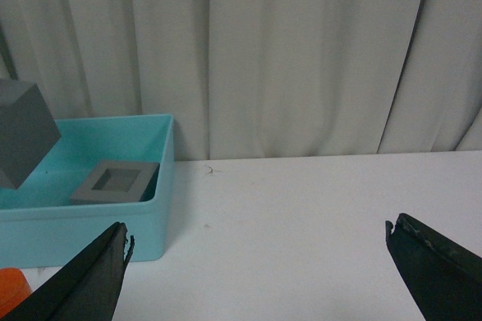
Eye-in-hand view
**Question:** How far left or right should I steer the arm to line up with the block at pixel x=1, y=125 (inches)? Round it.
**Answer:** Approximately 8 inches to the left.

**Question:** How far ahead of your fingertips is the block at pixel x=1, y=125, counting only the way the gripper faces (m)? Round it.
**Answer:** 0.20 metres in the pointing direction.

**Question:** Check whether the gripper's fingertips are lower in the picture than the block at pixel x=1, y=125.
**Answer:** Yes.

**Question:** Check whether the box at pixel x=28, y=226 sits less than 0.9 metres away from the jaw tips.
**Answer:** Yes

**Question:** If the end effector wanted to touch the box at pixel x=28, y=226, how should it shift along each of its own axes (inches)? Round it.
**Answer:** Move the gripper 9 inches to the left, 7 inches down and 8 inches forward.

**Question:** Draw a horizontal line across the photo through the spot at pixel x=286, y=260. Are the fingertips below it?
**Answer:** No.

